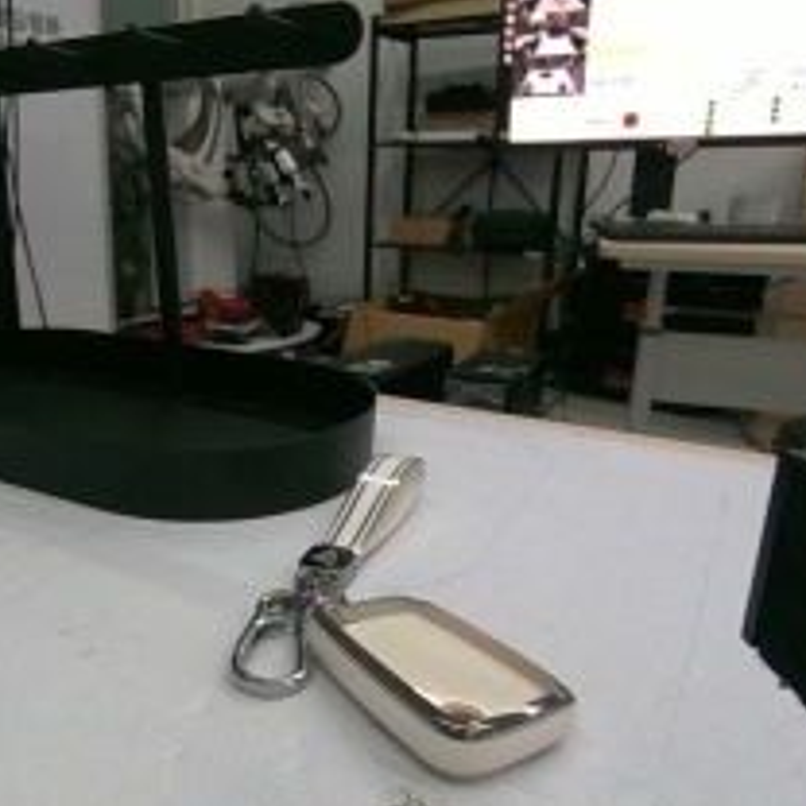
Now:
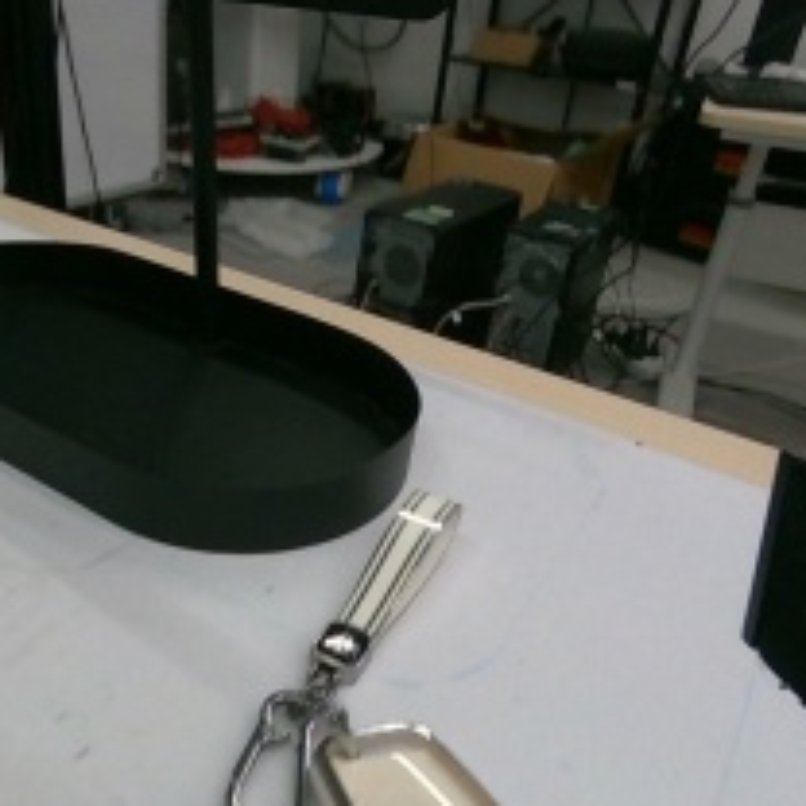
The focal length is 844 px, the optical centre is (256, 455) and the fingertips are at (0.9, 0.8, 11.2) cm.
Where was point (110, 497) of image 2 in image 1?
[97, 488]
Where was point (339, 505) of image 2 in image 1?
[310, 474]
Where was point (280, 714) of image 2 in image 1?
[276, 609]
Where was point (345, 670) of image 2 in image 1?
[333, 574]
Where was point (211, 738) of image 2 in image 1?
[211, 635]
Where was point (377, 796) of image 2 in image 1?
[380, 642]
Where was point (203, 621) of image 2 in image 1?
[194, 564]
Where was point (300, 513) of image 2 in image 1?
[275, 481]
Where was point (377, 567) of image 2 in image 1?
[350, 508]
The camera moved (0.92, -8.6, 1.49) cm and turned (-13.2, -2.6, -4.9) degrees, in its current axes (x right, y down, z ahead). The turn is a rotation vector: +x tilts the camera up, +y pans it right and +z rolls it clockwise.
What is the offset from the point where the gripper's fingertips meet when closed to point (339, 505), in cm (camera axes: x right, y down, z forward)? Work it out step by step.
In image 1: (310, 474)
Lens distortion: small
Without the rotation = (310, 474) rotated by (13.2, 2.6, 4.9) degrees = (357, 283)
Disparity in y = 283 − 505 = -222 px
Pixels from centre = 283 − 455 = -172 px
Depth = (focal length × move down − pixels from centre × move ahead) / disparity = (844 × (-8.6) − (-172) × 1.49) / (-222) = (-7258.4 − (-256.28)) / (-222) = -7002.12 / (-222) = 31.5 cm
Right of the camera = (x − centre x) × depth / focal length = (339 − 256) × 31.5 / 844 = 3.1 cm
Down from the camera = (y − centre y) × depth / focal length = (505 − 455) × 31.5 / 844 = 1.9 cm
From the fingertips = (right, down, depth) − fingertips = (3.1, 1.9, 31.5) − (0.9, 0.8, 11.2) = (2.2, 1.1, 20.3) cm
Would the fingertips close on that exact spot? no
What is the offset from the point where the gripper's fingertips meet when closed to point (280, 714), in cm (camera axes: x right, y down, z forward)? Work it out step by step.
In image 1: (276, 609)
Lens distortion: small
Without the rotation = (276, 609) rotated by (13.2, 2.6, 4.9) degrees = (309, 416)
Disparity in y = 416 − 714 = -298 px
Pixels from centre = 416 − 455 = -39 px
Depth = (focal length × move down − pixels from centre × move ahead) / disparity = (844 × (-8.6) − (-39) × 1.49) / (-298) = (-7258.4 − (-58.11)) / (-298) = -7200.29 / (-298) = 24.2 cm
Right of the camera = (x − centre x) × depth / focal length = (280 − 256) × 24.2 / 844 = 0.7 cm
Down from the camera = (y − centre y) × depth / focal length = (714 − 455) × 24.2 / 844 = 7.4 cm
From the fingertips = (right, down, depth) − fingertips = (0.7, 7.4, 24.2) − (0.9, 0.8, 11.2) = (-0.2, 6.6, 13.0) cm
Would the fingertips close on that exact spot? no
